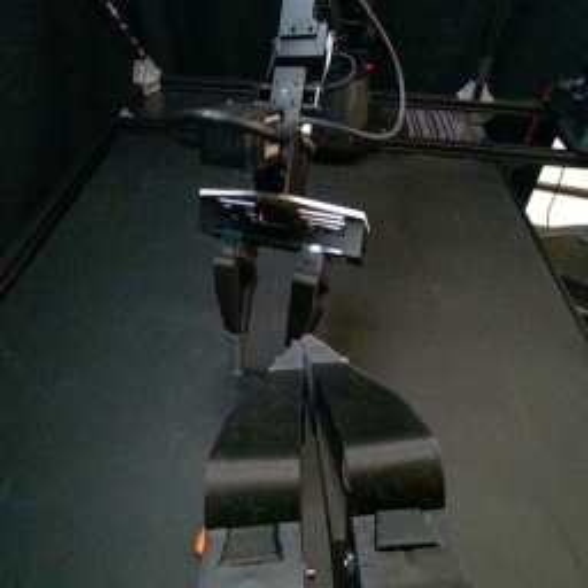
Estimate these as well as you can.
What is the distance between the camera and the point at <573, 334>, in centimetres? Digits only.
44.4
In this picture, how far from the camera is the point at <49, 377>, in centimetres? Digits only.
39.4
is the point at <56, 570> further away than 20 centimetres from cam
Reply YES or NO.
YES
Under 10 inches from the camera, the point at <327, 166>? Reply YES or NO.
NO
